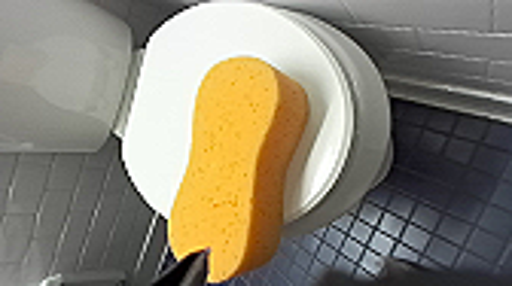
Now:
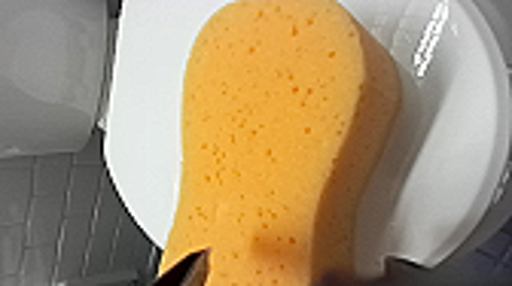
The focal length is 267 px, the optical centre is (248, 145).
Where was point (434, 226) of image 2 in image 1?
[320, 175]
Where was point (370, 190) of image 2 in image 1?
[292, 159]
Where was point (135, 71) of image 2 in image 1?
[151, 89]
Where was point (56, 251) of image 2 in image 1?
[57, 243]
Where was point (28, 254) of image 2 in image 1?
[34, 244]
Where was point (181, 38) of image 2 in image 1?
[188, 68]
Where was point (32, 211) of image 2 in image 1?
[42, 203]
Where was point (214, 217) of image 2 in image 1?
[206, 168]
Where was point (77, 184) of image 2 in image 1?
[84, 183]
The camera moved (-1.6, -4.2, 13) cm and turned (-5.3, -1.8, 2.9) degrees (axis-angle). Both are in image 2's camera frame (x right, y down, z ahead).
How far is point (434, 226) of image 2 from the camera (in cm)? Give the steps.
In image 1: (320, 175)
Lens distortion: small
Without the rotation = (320, 175) rotated by (5.3, 1.8, -2.9) degrees = (329, 146)
Parallax in x = 329 - 434 = -105 px
Pixels from centre = 329 - 248 = 81 px
Depth = (focal length × move right - pixels from centre × move ahead) / parallax = (267 × (-1.6) - 81 × 13) / (-105) = (-427.2 - 1053) / (-105) = -1480.2 / (-105) = 14.1 cm
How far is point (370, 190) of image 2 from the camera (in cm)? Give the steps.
In image 1: (292, 159)
Lens distortion: small
Without the rotation = (292, 159) rotated by (5.3, 1.8, -2.9) degrees = (301, 132)
Parallax in x = 301 - 370 = -69 px
Pixels from centre = 301 - 248 = 53 px
Depth = (focal length × move right - pixels from centre × move ahead) / parallax = (267 × (-1.6) - 53 × 13) / (-69) = (-427.2 - 689) / (-69) = -1116.2 / (-69) = 16.2 cm
